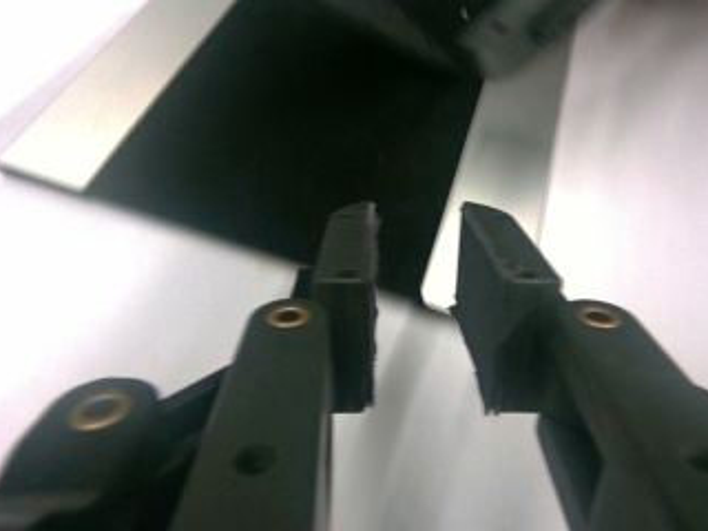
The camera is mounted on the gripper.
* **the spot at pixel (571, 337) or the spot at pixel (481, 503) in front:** the spot at pixel (571, 337)
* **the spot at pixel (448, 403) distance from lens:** 12 cm
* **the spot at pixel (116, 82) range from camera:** 17 cm
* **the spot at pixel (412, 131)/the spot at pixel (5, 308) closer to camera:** the spot at pixel (5, 308)
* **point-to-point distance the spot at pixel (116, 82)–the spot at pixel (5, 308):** 9 cm
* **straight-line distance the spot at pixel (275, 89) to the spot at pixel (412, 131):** 5 cm
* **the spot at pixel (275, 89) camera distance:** 18 cm
